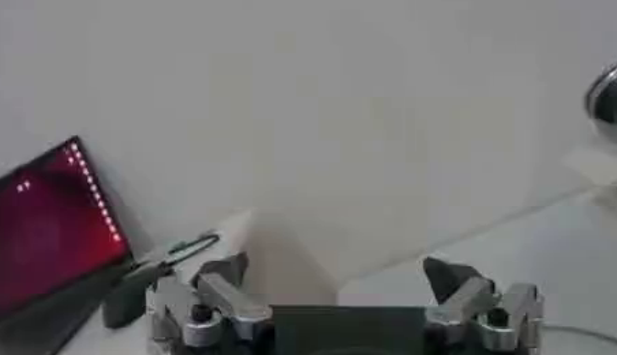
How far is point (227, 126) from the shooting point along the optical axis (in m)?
0.755

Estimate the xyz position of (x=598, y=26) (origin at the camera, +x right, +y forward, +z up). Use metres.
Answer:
(0.401, 0.600, 0.208)

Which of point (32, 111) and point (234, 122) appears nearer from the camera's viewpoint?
point (234, 122)

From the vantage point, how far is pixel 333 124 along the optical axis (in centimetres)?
71.9

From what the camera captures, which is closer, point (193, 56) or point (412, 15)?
point (412, 15)

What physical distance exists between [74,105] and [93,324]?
38.4 centimetres

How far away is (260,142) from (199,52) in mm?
174

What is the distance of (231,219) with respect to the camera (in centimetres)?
77.8

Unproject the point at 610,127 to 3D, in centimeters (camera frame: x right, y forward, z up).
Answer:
(25.4, 36.9, 4.2)

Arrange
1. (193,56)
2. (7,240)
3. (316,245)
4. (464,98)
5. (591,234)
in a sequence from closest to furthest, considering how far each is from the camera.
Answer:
(591,234) → (464,98) → (193,56) → (316,245) → (7,240)

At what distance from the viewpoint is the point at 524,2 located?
0.606 m

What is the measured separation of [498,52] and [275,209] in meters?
0.436

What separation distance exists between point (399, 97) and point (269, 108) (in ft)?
0.681

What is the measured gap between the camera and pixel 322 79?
0.698 meters

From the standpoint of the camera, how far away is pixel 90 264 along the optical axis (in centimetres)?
84.8

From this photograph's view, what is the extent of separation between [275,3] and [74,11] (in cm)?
34.7

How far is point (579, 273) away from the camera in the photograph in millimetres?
547

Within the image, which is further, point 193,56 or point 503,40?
point 193,56

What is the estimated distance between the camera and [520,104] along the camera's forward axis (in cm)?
65.5

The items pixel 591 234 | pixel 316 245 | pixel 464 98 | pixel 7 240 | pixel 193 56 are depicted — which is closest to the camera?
pixel 591 234

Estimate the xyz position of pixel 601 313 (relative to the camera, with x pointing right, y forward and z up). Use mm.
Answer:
(317, 483, -147)

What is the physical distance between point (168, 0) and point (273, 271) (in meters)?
0.492

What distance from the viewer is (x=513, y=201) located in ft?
2.315
